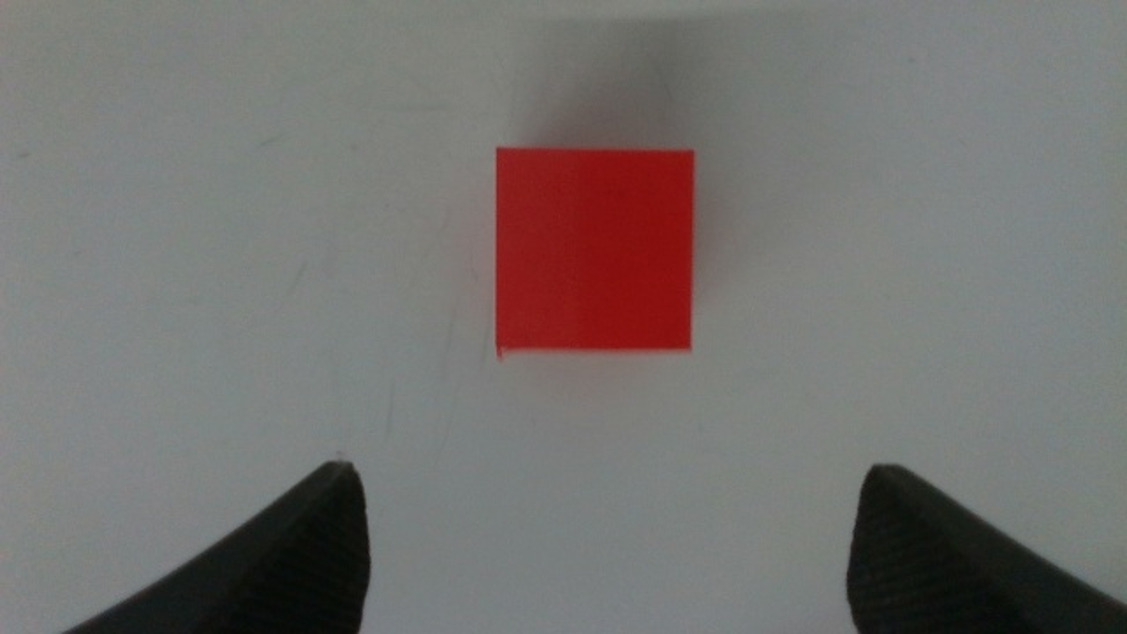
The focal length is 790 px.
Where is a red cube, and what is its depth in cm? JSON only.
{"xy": [592, 250], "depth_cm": 19.2}
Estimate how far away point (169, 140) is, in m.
0.24
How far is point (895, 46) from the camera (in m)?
0.25
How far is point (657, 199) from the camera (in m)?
0.19
